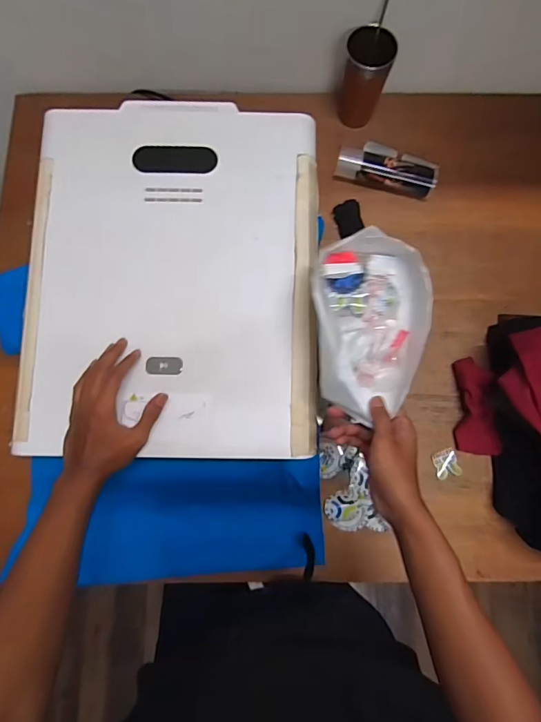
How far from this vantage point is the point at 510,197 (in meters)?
0.822

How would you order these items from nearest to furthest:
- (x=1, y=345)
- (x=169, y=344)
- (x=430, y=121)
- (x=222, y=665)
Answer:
(x=169, y=344) < (x=222, y=665) < (x=1, y=345) < (x=430, y=121)

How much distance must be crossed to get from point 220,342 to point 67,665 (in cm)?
136.1

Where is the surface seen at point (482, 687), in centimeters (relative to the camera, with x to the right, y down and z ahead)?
(19.1, 29.4, 38.0)

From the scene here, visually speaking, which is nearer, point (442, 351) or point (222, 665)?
point (222, 665)

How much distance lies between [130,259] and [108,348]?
13.2 centimetres

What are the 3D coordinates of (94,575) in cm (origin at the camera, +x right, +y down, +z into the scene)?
(-26.2, 31.8, 62.7)

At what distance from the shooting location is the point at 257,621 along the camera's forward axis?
664 millimetres

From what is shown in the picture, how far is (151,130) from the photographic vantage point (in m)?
0.621

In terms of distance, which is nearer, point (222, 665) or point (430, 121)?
point (222, 665)

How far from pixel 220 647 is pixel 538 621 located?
1.299 m

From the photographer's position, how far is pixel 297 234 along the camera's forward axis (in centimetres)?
59.4

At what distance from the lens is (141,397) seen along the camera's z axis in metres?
0.563

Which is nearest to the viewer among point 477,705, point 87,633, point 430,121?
point 477,705

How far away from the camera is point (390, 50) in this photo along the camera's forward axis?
26.97 inches

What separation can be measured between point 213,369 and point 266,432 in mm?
110

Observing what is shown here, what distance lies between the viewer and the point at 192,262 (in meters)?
0.592

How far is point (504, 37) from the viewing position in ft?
2.856

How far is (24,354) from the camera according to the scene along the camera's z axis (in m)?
0.577

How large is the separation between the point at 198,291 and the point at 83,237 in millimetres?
181

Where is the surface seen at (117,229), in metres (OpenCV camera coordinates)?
(-0.217, -0.186, 0.598)

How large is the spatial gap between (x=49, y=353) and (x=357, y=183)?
0.609 metres

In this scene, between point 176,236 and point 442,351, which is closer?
point 176,236
